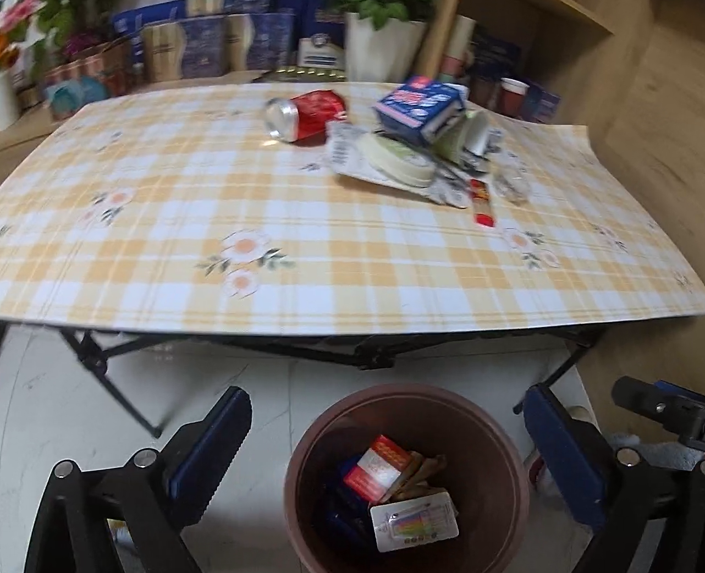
**Question:** nearer the camera? the spot at column 636, row 365 or the brown round bin near column 507, row 480
**Answer:** the brown round bin near column 507, row 480

**Question:** If I drew a straight line from the blue carton near column 419, row 106 to the yellow checked cloth near column 331, row 265, how long would it be? Round it.
**Answer:** approximately 0.23 meters

**Question:** Which is nearer in depth, the yellow checked cloth near column 331, row 265 or the red box near column 379, row 467?
**Answer:** the yellow checked cloth

**Question:** If I'm looking through this camera, how far away is the crushed red can near column 308, row 115? Round it.
**Answer:** approximately 0.36 meters

**Question:** How far off is the red lighter near column 482, row 202 from the crushed red can near column 308, row 115? Round it.
**Answer:** approximately 0.23 meters

**Question:** The red box near column 379, row 467 from the round lid near column 398, row 160, distance? Round it.
**Answer:** approximately 0.38 meters

